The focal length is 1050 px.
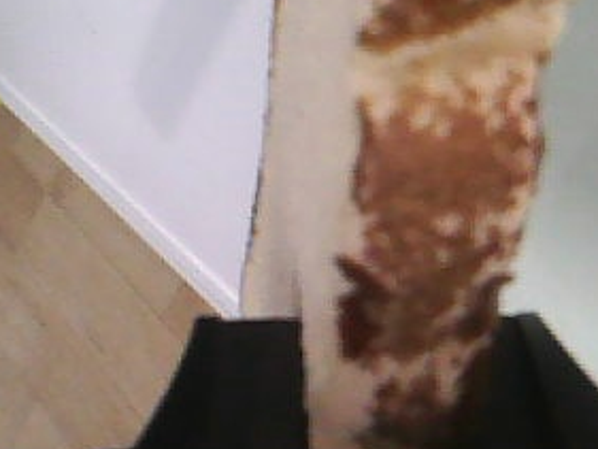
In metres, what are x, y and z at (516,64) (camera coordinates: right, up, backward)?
(0.017, 0.013, -0.082)

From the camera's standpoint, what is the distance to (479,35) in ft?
0.27

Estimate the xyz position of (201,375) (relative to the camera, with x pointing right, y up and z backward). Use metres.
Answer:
(-0.010, -0.016, -0.115)

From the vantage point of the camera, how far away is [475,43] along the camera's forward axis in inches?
3.19

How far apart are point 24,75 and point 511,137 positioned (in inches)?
16.10

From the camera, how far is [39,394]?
5.855 ft

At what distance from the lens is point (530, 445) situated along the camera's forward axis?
0.350 feet

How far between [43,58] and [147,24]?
0.07 meters

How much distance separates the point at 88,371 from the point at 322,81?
5.448 ft

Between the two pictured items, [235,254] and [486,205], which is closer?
[486,205]

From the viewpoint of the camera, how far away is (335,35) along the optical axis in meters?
0.09

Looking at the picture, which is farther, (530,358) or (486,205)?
(530,358)

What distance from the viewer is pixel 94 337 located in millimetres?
1708

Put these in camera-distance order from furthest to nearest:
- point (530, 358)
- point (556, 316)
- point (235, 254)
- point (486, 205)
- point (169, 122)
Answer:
point (169, 122), point (235, 254), point (556, 316), point (530, 358), point (486, 205)

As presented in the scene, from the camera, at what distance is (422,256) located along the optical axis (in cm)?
8.9

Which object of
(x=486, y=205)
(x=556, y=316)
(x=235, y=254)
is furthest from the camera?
(x=235, y=254)

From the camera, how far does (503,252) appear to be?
0.09 metres

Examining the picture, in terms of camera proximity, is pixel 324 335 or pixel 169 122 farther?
pixel 169 122

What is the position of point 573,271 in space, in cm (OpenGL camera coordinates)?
(7.4, -1.3, -28.2)

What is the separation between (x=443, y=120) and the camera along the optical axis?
83 mm

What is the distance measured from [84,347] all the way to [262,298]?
1608 mm

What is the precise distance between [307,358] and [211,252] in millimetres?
273

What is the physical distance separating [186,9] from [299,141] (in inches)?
11.53
